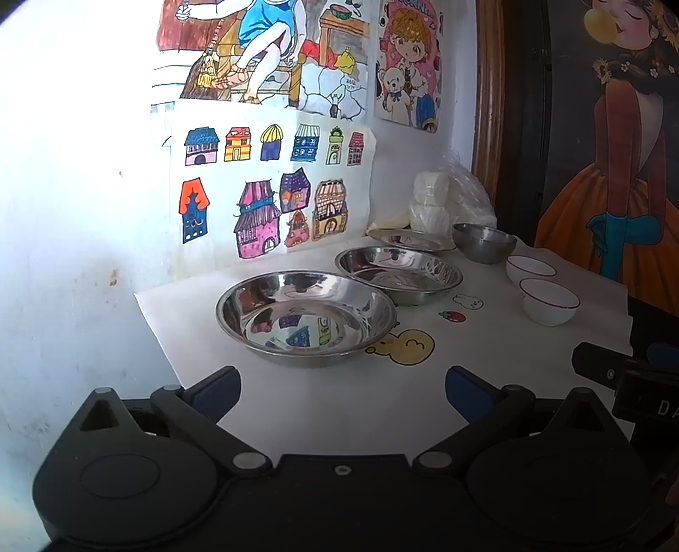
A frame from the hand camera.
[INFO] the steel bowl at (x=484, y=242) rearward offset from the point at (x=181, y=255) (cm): 12.5
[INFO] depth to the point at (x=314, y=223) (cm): 51.2
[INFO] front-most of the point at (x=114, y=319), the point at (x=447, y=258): point at (x=114, y=319)
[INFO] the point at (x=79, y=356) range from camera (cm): 29.4
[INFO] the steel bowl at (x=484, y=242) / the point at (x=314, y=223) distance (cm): 28.7
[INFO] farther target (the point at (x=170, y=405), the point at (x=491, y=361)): point at (x=491, y=361)
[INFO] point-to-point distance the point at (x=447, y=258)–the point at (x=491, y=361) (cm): 30.1
